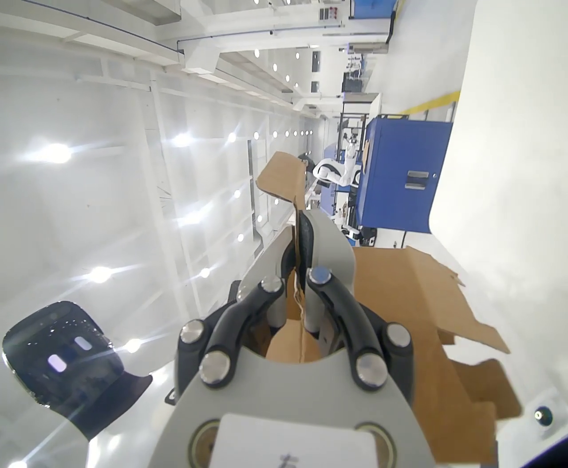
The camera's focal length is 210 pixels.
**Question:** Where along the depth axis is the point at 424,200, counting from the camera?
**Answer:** 116.0 centimeters.

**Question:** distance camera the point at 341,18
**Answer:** 440.4 centimeters.

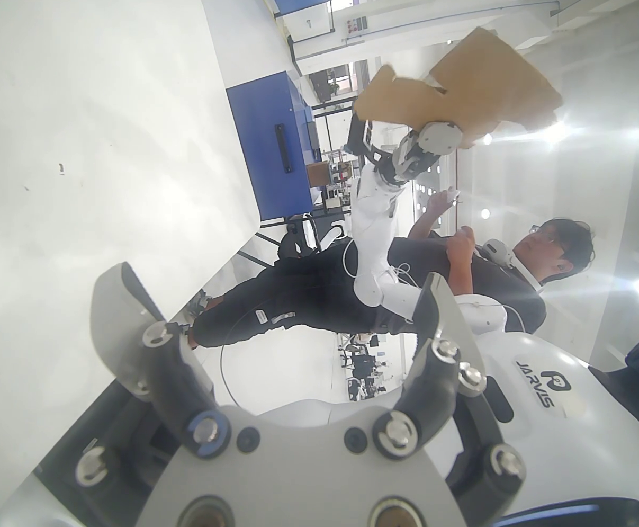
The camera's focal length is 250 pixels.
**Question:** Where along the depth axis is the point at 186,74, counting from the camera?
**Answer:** 45.7 centimeters.

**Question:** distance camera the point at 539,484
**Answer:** 26.0 centimeters.

